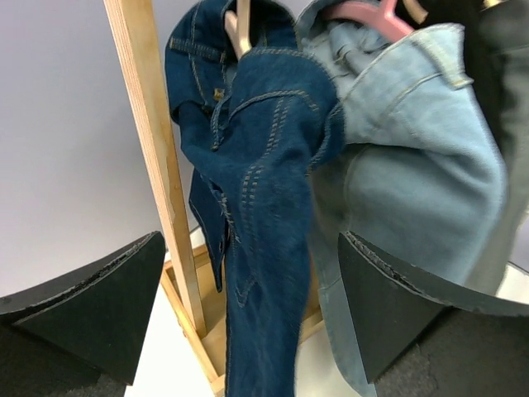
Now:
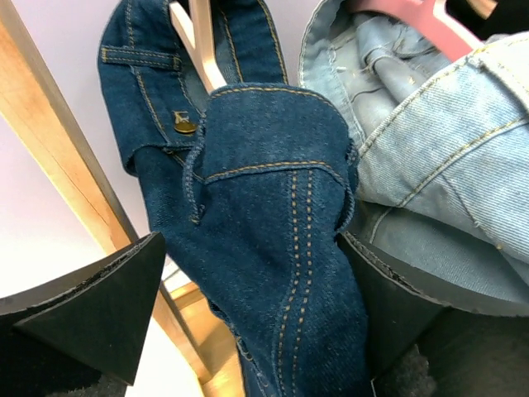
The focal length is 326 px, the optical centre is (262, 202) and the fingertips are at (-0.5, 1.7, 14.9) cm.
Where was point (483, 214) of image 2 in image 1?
[417, 128]
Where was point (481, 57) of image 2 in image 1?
[413, 37]
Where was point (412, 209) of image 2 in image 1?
[374, 142]
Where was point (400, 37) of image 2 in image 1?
[363, 37]
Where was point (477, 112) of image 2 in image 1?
[412, 69]
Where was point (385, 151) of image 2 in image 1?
[356, 100]
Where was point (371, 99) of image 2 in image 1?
[343, 80]
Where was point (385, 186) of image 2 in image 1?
[357, 126]
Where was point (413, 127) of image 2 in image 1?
[374, 82]
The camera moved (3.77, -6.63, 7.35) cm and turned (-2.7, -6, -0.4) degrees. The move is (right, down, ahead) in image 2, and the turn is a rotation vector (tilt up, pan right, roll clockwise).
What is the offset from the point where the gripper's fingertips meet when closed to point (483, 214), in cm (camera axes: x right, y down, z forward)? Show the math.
In image 1: (417, 128)
Lens distortion: small
Corrected for the turn = (417, 128) rotated by (2.7, 6, 0.4) degrees = (464, 108)
Shift in y = 108 - 214 = -106 px
Pixels from centre = 108 - 202 = -94 px
Depth = (focal length * move down - pixels from centre * move ahead) / shift = (326 * (-6.63) - (-94) * 7.35) / (-106) = (-2161.38 - (-690.9)) / (-106) = -1470.48 / (-106) = 13.9 cm
Right of the camera = (x - centre x) * depth / focal length = (483 - 262) * 13.9 / 326 = 9.4 cm
Down from the camera = (y - centre y) * depth / focal length = (214 - 202) * 13.9 / 326 = 0.5 cm
From the fingertips = (right, down, depth) - fingertips = (9.4, 0.5, 13.9) - (-0.5, 1.7, 14.9) = (9.9, -1.2, -1.0) cm
Between the fingers? no
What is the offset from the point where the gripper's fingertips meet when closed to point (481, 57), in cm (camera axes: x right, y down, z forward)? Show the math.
In image 1: (413, 37)
Lens distortion: small
Corrected for the turn = (413, 37) rotated by (2.7, 6, 0.4) degrees = (463, 8)
Shift in y = 8 - 57 = -49 px
Pixels from centre = 8 - 202 = -194 px
Depth = (focal length * move down - pixels from centre * move ahead) / shift = (326 * (-6.63) - (-194) * 7.35) / (-49) = (-2161.38 - (-1425.9)) / (-49) = -735.48 / (-49) = 15.0 cm
Right of the camera = (x - centre x) * depth / focal length = (481 - 262) * 15.0 / 326 = 10.1 cm
Down from the camera = (y - centre y) * depth / focal length = (57 - 202) * 15.0 / 326 = -6.7 cm
From the fingertips = (right, down, depth) - fingertips = (10.1, -6.7, 15.0) - (-0.5, 1.7, 14.9) = (10.6, -8.4, 0.1) cm
Between the fingers? no
